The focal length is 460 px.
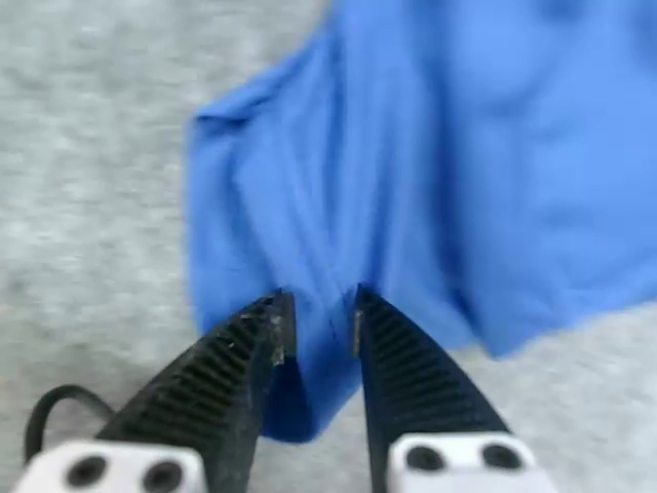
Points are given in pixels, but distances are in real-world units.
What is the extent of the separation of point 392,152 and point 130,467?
10.1 centimetres

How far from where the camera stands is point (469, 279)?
0.151 metres

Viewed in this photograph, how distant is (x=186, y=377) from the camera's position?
9.6 centimetres

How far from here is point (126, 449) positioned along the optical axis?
76 millimetres

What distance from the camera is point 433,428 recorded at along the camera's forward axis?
0.277 ft

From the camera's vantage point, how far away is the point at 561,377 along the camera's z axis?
19.4cm

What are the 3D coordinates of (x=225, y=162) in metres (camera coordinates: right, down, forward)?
(-0.026, -0.021, 0.124)

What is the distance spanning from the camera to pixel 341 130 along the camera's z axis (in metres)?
0.130

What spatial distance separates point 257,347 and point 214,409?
1.9 cm

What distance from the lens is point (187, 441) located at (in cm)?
8.2

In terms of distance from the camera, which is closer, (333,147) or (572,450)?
(333,147)

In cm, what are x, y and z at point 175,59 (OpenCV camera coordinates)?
(-3.5, -4.3, 11.1)

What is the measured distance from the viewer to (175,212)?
0.126 meters

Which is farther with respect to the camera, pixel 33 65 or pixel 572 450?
pixel 572 450

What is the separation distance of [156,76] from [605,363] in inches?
7.92

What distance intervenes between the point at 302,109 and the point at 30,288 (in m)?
0.087

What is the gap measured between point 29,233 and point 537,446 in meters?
0.214

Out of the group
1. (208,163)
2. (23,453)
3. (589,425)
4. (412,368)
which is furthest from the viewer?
(589,425)

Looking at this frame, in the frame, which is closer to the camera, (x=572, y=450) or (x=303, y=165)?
(x=303, y=165)

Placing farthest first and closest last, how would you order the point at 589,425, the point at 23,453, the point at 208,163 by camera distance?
1. the point at 589,425
2. the point at 23,453
3. the point at 208,163

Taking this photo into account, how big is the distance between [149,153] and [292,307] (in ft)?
0.178

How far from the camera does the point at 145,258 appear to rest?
129 mm

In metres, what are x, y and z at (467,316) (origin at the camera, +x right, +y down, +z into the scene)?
(0.049, 0.026, 0.157)
